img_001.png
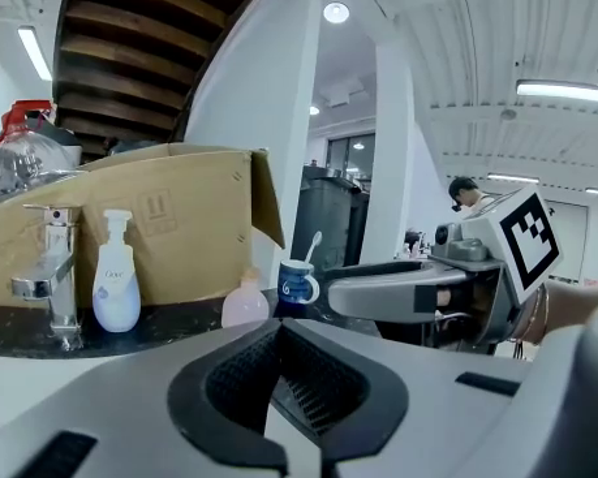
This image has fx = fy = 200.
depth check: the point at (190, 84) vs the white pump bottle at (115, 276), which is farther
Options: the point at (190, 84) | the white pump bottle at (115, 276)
the point at (190, 84)
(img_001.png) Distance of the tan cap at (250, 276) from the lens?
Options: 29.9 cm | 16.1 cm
29.9 cm
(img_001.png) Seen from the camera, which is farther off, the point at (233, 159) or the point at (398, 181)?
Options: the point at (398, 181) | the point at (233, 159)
the point at (398, 181)
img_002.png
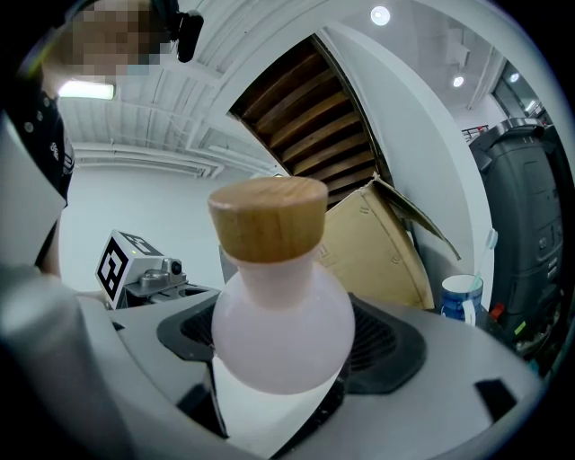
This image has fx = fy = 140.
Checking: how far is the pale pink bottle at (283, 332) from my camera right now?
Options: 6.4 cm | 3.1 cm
6.4 cm
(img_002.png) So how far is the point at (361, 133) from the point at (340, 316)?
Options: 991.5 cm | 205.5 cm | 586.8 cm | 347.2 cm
205.5 cm
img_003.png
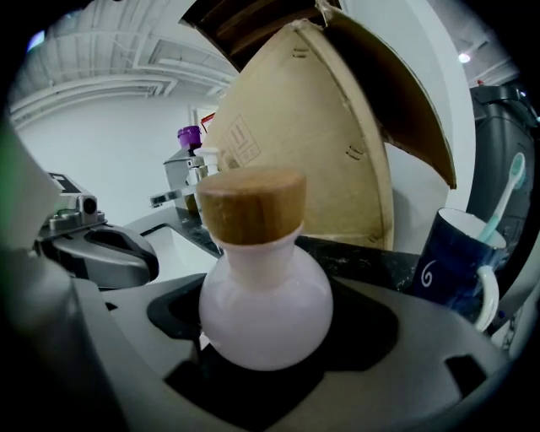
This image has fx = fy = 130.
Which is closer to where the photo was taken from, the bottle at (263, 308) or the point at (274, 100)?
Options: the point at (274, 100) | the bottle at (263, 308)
the bottle at (263, 308)
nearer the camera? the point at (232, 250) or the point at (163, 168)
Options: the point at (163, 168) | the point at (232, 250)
the point at (232, 250)
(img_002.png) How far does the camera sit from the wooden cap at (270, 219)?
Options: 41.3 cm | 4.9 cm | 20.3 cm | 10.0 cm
4.9 cm
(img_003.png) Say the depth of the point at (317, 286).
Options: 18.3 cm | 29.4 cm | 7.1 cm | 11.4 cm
7.1 cm
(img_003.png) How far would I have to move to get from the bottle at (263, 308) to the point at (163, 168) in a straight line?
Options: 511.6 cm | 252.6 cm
252.6 cm
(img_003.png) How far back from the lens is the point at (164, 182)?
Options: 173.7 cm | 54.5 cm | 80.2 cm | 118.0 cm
173.7 cm
